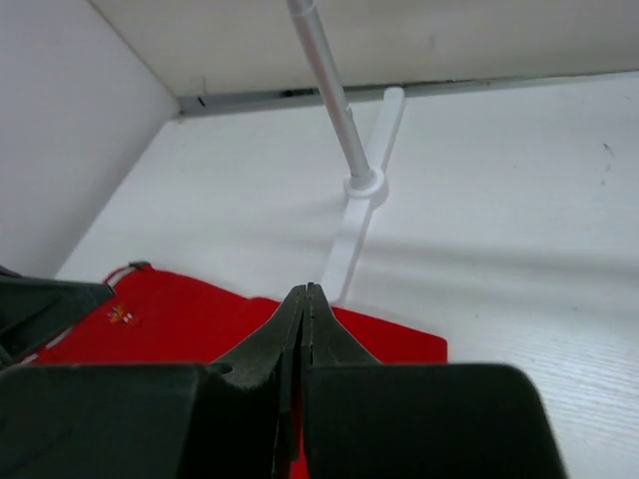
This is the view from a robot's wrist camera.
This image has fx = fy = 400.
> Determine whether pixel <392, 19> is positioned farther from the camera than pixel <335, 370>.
yep
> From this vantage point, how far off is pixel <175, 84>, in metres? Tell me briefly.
The camera's distance to pixel <175, 84> comes out to 0.89 m.
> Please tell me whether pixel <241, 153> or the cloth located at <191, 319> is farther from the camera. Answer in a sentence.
Of pixel <241, 153> and the cloth located at <191, 319>, the more remote from the camera is pixel <241, 153>.
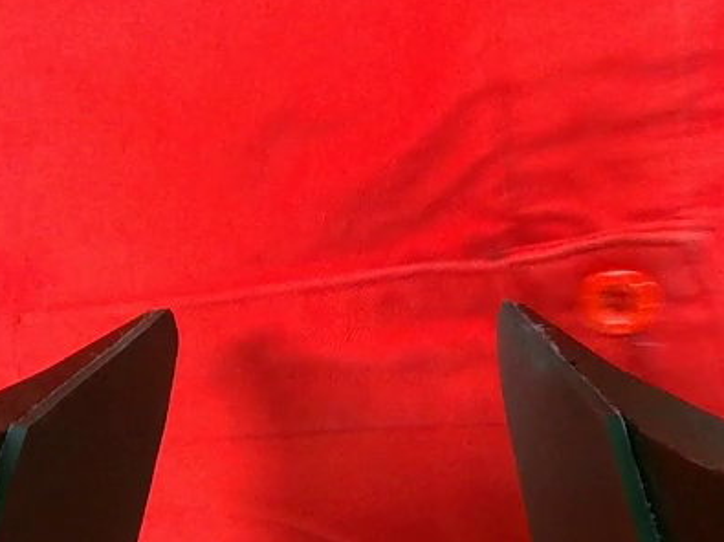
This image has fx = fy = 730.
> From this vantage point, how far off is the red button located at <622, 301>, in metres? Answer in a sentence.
The camera's distance to the red button located at <622, 301> comes out to 0.15 m.
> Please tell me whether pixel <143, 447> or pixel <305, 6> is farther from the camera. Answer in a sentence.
Of pixel <143, 447> and pixel <305, 6>, the more remote from the camera is pixel <305, 6>.
